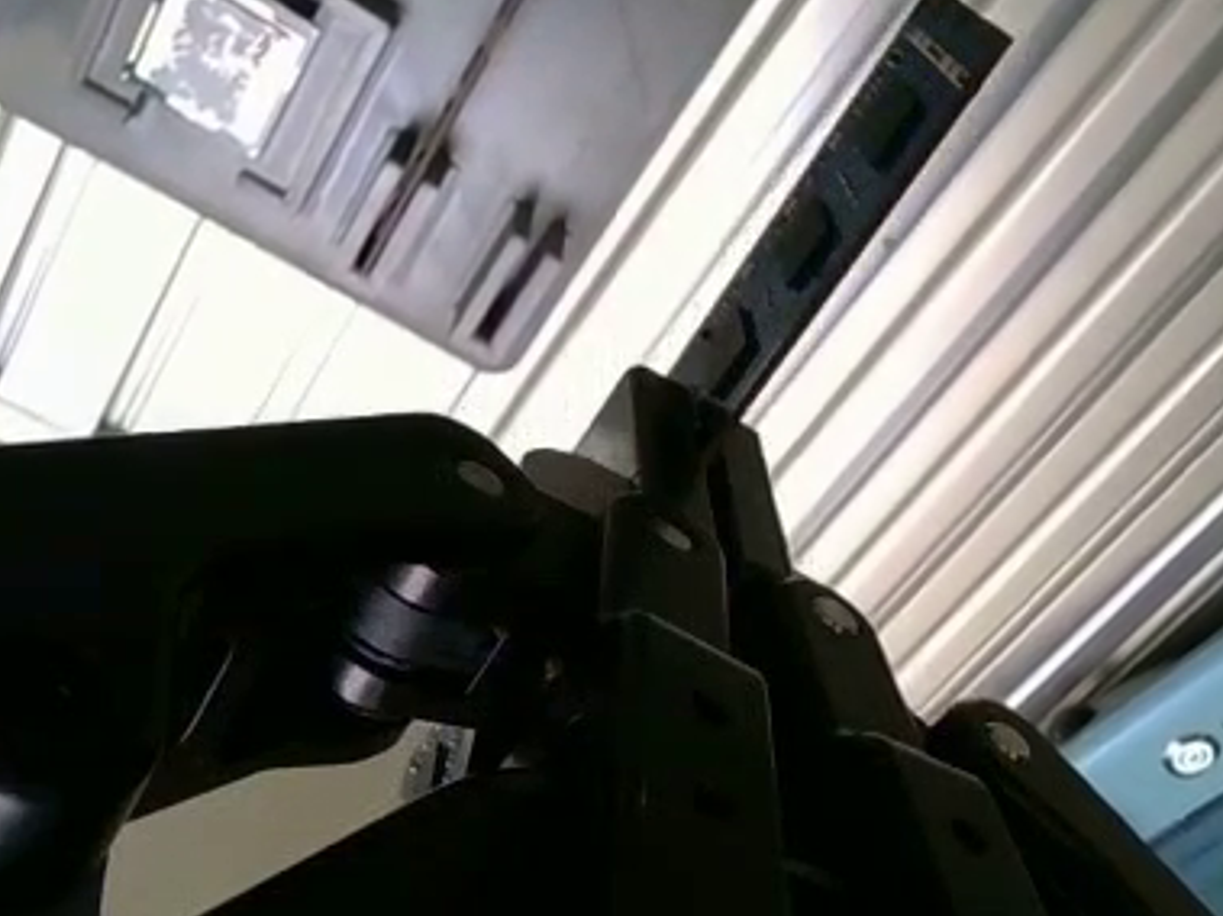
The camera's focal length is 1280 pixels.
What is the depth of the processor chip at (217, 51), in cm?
29.4
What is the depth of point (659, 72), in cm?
32.3
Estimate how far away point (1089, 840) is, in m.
0.105
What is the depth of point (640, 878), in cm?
7.3
